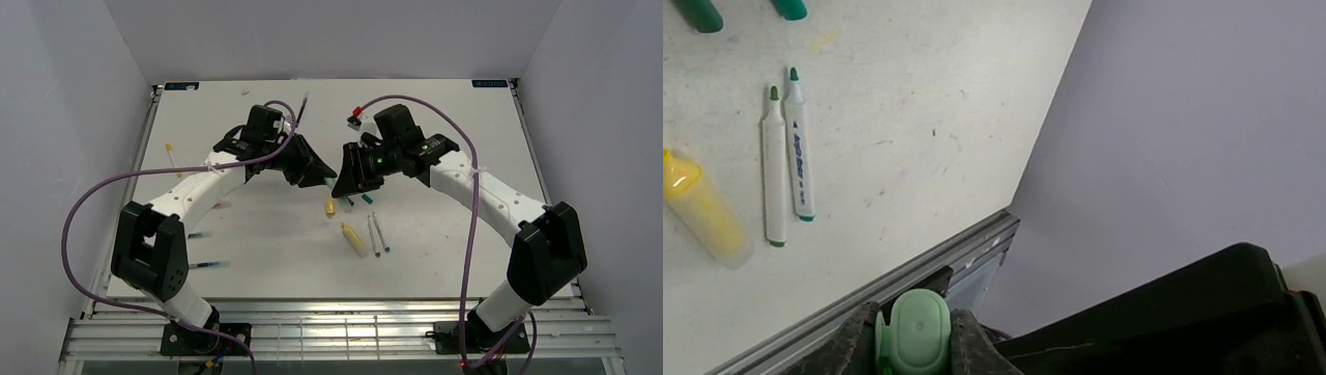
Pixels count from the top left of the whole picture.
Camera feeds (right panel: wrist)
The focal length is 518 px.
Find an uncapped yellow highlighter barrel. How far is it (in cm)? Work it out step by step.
Location: (699, 206)
Edge pixels: (679, 218), (716, 188)
Span in pixels = √((716 - 679)² + (218 - 188)²) = 48 px
Actual span ≈ 2.5 cm
Depth = focal length × actual span / span in pixels = 518 × 2.5 / 48 = 27.0 cm
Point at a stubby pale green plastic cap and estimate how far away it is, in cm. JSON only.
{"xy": [920, 335], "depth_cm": 12.4}
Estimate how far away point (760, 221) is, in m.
0.336
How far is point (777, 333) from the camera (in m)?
0.425
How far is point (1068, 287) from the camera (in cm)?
81.2
